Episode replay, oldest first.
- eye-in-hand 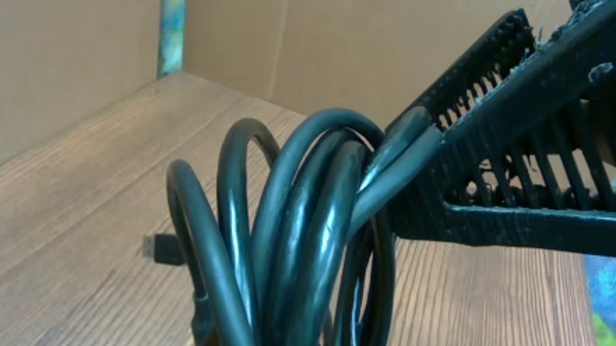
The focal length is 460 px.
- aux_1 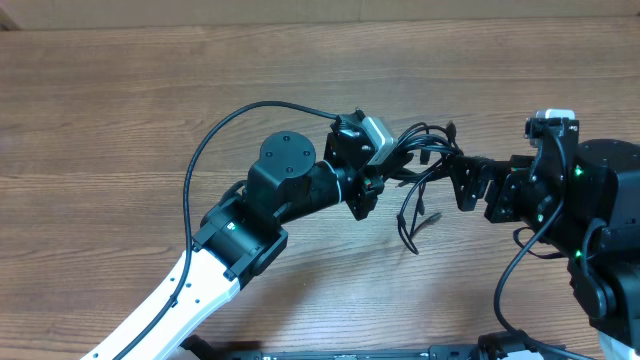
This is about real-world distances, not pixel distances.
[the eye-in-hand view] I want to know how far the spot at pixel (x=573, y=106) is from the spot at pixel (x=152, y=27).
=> 834mm.
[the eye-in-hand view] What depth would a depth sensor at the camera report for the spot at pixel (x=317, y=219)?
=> 86mm.
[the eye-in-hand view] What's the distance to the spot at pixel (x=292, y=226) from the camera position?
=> 87mm.
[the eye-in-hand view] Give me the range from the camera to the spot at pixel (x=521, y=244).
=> 114mm.
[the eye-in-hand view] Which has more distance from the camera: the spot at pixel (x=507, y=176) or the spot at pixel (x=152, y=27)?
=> The spot at pixel (x=152, y=27).
